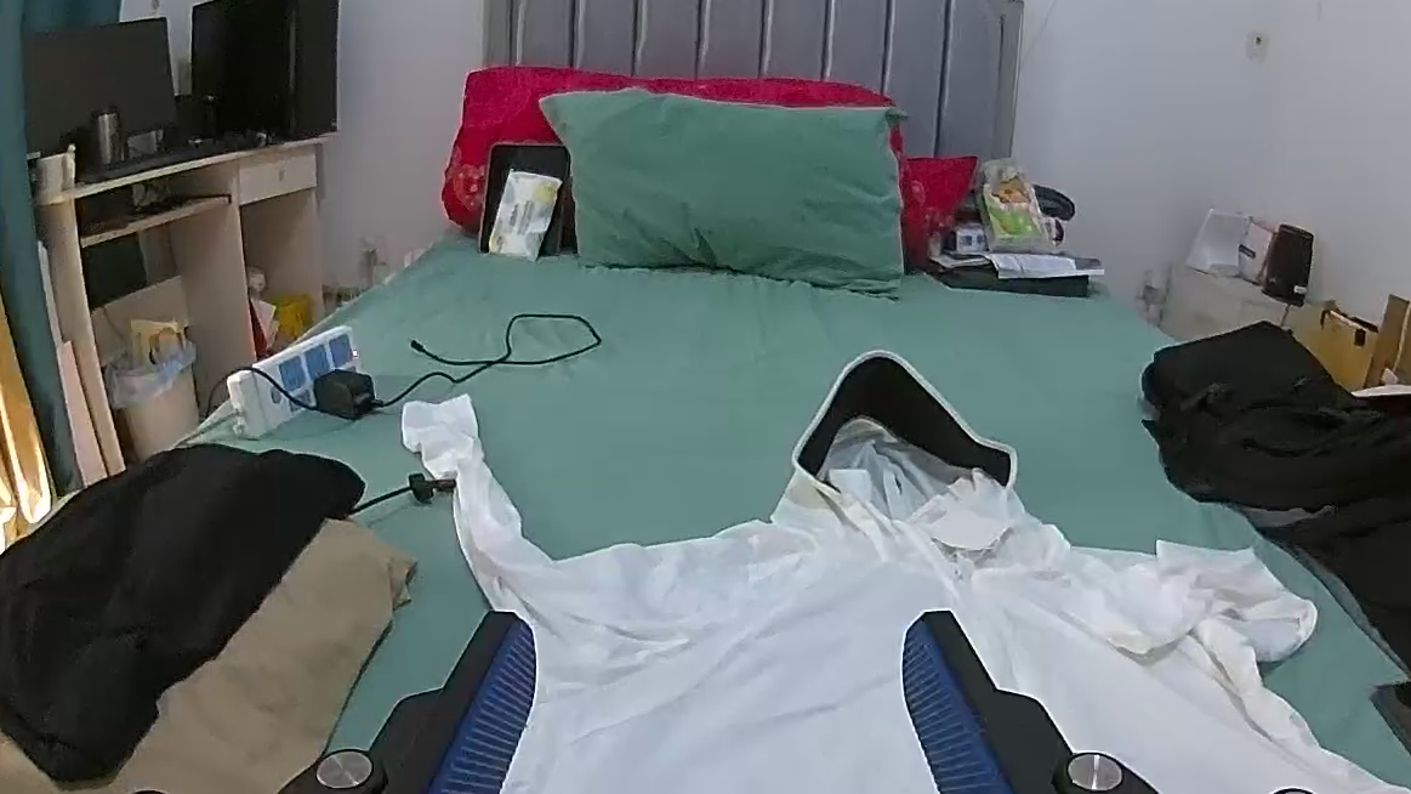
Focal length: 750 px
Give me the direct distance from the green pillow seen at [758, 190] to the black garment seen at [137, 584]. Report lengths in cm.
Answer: 120.1 cm
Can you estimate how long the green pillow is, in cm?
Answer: 63.7 cm
